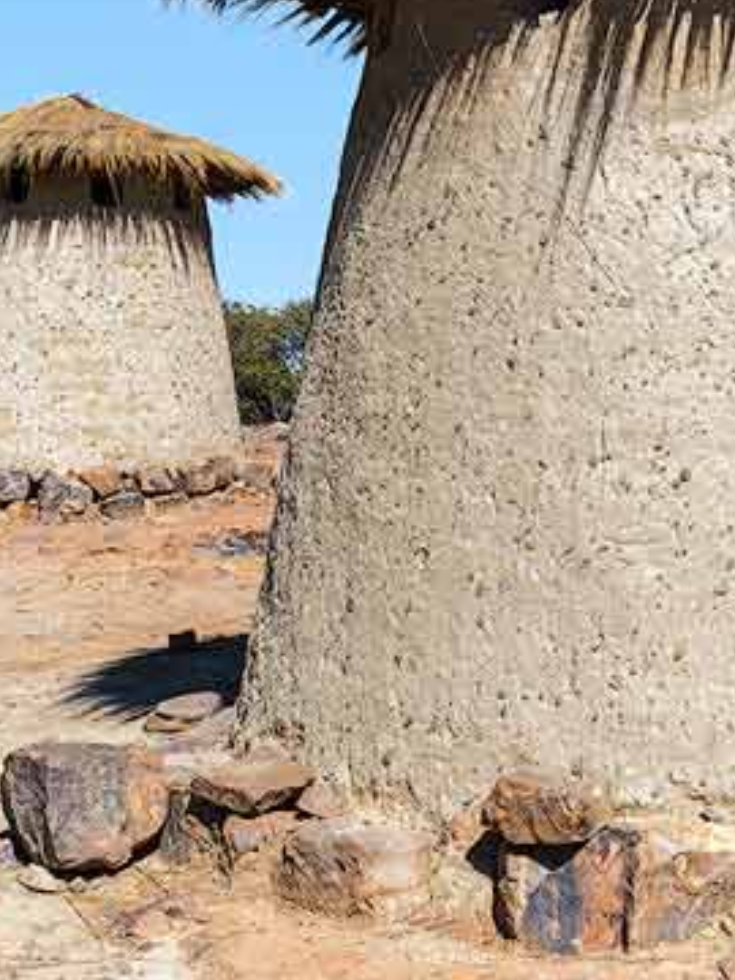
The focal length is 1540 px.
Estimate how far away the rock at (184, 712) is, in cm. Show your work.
Endpoints: (143, 723), (225, 702)
True span: about 34.1 cm
Span in pixels = sqrt((225 - 143)^2 + (723 - 702)^2) = 85 px
Distance from the camera = focal length * true span / span in pixels = 1540 * 34.1 / 85 = 617.8 cm
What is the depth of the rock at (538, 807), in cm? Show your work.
Endpoints: (481, 807), (612, 807)
True span: about 35.8 cm
Span in pixels = 612 - 481 = 131 px
Distance from the camera = focal length * true span / span in pixels = 1540 * 35.8 / 131 = 420.9 cm
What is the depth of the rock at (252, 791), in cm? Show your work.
Endpoints: (189, 787), (312, 783)
True span: about 37.7 cm
Span in pixels = sqrt((312 - 189)^2 + (787 - 783)^2) = 123 px
Distance from the camera = focal length * true span / span in pixels = 1540 * 37.7 / 123 = 472.0 cm
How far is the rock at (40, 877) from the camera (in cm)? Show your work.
Endpoints: (18, 869), (62, 891)
True span: about 14.8 cm
Span in pixels = sqrt((62 - 18)^2 + (891 - 869)^2) = 49 px
Distance from the camera = focal length * true span / span in pixels = 1540 * 14.8 / 49 = 465.1 cm
